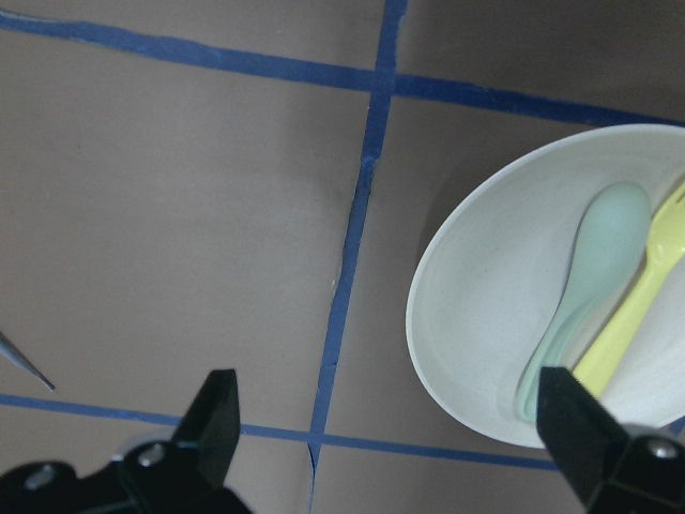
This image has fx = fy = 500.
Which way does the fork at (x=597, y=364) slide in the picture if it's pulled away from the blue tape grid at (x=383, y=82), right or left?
right

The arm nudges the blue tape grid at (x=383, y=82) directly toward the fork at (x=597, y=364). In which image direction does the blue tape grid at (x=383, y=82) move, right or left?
right

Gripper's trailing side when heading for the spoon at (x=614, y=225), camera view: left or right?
left

